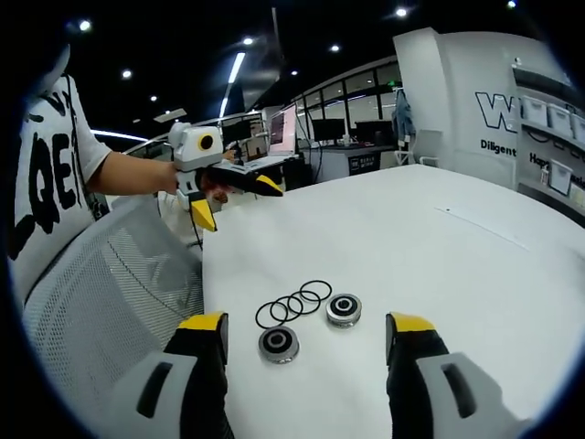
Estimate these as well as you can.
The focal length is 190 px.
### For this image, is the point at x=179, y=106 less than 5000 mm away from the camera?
Yep

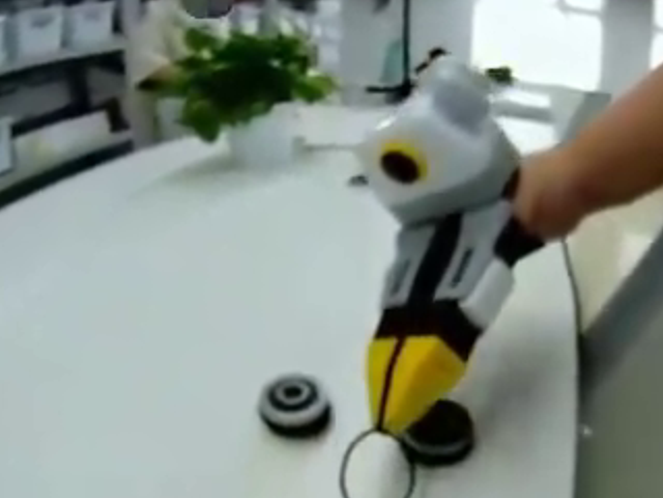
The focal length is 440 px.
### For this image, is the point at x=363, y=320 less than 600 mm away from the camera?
Yep

